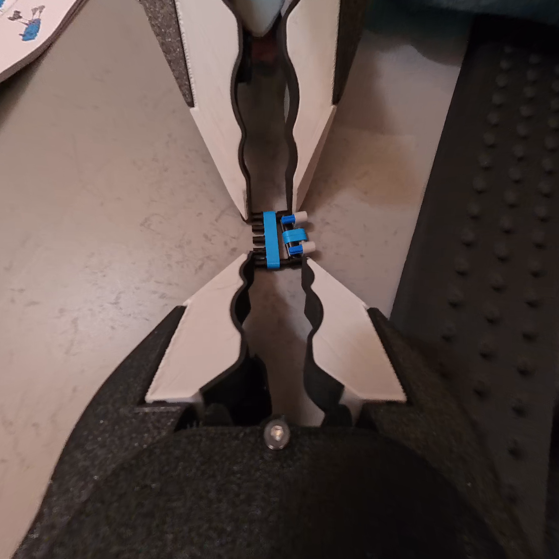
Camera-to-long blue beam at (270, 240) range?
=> 150 mm
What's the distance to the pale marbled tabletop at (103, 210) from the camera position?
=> 150 mm
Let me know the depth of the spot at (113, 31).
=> 183 mm
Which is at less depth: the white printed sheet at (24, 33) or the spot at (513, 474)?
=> the spot at (513, 474)
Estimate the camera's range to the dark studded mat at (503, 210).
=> 162 mm
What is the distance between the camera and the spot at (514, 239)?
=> 157 mm
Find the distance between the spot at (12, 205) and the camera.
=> 144 mm
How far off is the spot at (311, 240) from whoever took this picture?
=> 162 mm
